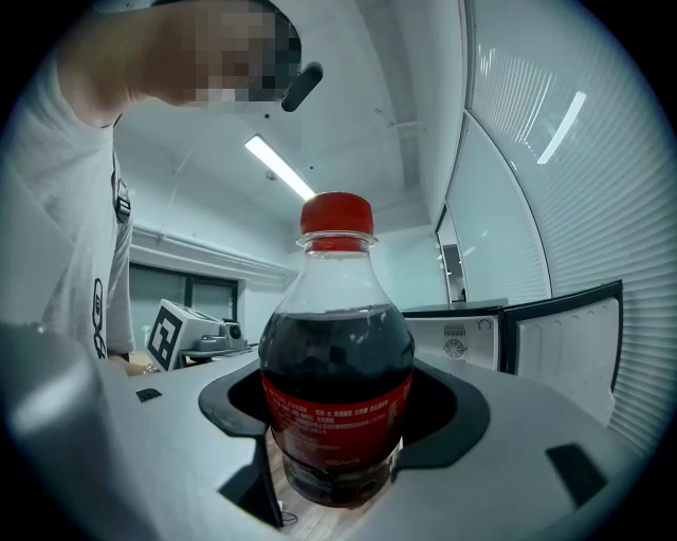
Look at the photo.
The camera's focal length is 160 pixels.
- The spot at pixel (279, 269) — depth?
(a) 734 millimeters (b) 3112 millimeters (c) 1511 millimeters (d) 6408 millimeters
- b
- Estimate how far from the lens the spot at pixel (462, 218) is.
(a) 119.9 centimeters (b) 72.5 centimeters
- a
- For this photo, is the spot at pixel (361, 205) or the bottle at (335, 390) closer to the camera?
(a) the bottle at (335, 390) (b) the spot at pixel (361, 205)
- a
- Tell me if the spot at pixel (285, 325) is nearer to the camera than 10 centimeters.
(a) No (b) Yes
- b
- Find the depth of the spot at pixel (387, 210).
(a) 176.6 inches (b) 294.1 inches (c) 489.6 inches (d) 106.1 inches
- d
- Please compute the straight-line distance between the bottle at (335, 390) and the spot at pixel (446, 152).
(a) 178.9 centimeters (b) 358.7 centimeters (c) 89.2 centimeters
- a
